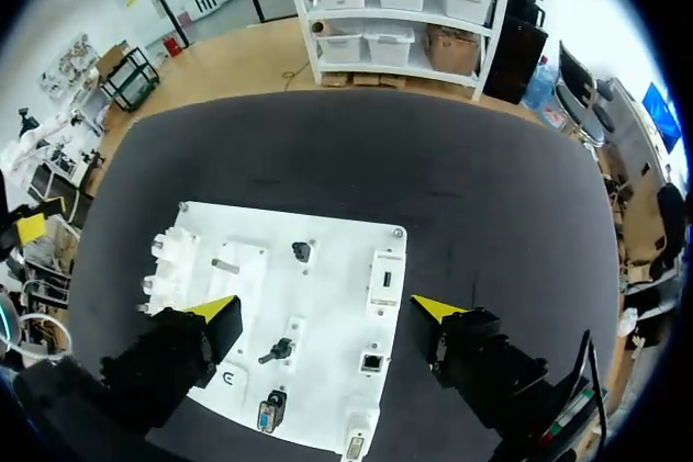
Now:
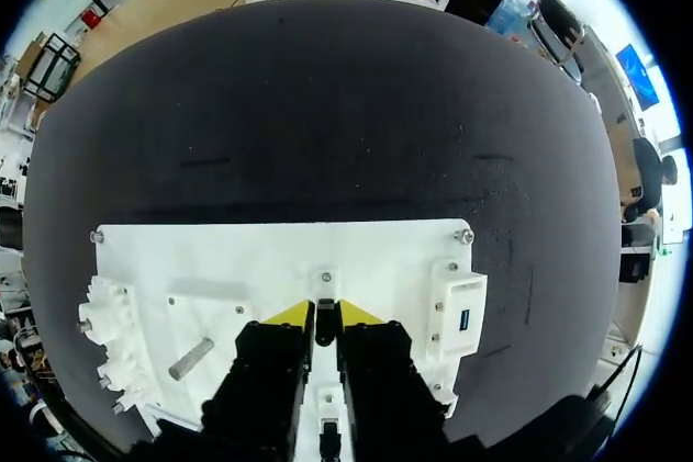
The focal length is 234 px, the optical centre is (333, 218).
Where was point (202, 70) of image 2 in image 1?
[271, 130]
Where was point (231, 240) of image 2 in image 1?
[269, 218]
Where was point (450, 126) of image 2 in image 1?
[408, 174]
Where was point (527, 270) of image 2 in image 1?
[468, 277]
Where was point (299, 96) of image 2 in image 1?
[321, 153]
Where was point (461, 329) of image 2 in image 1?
[385, 286]
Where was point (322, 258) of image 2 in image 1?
[313, 234]
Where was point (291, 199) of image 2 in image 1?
[305, 204]
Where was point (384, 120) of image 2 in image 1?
[365, 170]
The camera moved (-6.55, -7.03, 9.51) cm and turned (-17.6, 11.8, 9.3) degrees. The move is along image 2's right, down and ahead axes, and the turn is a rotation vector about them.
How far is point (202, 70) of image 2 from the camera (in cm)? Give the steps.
Match in image 1: (271, 130)
Lens distortion: too large to triangulate
Depth ≈ 13.9 cm
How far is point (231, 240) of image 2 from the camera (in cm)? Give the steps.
Match in image 1: (269, 218)
Lens distortion: too large to triangulate
Depth ≈ 12.5 cm
